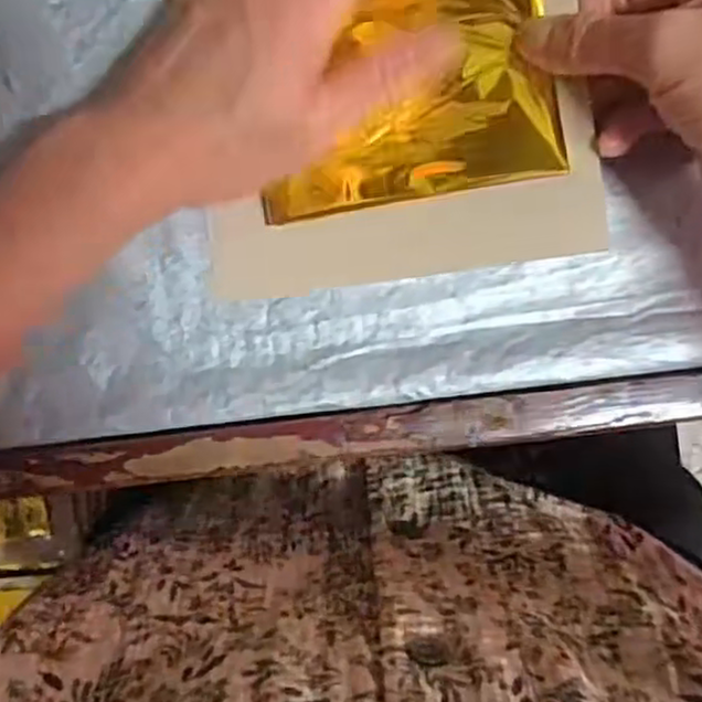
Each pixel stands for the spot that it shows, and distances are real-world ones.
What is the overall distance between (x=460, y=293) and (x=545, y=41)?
10.7 cm

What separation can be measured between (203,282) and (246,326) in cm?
2.8

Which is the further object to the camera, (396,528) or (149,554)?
(396,528)

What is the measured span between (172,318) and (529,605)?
185mm

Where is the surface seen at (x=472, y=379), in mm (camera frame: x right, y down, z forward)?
(51, 11, 345)

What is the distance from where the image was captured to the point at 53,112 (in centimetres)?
33.1

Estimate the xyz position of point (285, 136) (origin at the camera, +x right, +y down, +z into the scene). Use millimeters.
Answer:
(-25, -80, 284)

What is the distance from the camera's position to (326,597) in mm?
306

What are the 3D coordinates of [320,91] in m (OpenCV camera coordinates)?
(-0.012, -0.096, 0.284)

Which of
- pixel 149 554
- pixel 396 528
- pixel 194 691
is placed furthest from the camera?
pixel 396 528

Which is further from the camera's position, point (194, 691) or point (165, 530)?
point (165, 530)

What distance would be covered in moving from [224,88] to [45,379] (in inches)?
5.98

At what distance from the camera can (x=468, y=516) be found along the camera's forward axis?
0.36 m

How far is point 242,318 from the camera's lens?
346mm

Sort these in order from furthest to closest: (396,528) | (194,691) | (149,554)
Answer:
(396,528) → (149,554) → (194,691)

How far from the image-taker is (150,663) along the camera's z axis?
0.846ft

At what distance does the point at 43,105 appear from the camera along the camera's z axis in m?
0.33

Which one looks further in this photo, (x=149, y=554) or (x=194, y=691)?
(x=149, y=554)

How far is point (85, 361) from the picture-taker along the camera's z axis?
33.9cm

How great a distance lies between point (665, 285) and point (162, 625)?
0.816 ft

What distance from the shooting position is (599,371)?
0.35 m

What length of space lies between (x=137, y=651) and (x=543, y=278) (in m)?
0.22

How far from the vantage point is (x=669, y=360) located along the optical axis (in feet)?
1.14
